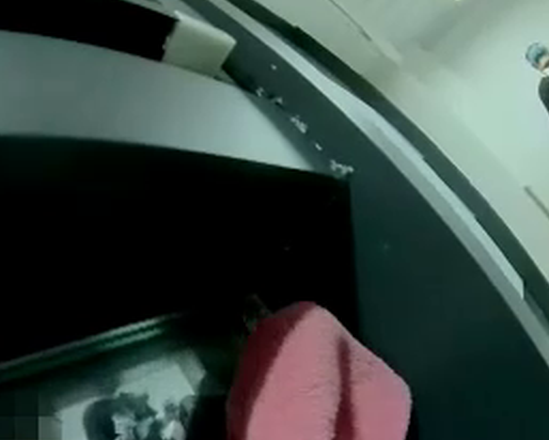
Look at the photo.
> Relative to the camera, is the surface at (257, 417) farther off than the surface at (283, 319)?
No
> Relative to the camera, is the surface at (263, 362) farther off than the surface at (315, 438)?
Yes
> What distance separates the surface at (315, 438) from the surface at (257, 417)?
0.8 inches
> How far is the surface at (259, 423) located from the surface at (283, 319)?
1.6 inches
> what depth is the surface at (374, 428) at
4.1 inches
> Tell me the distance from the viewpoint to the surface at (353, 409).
4.0 inches
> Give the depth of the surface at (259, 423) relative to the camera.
3.6 inches
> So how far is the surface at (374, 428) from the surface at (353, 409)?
0.6 inches
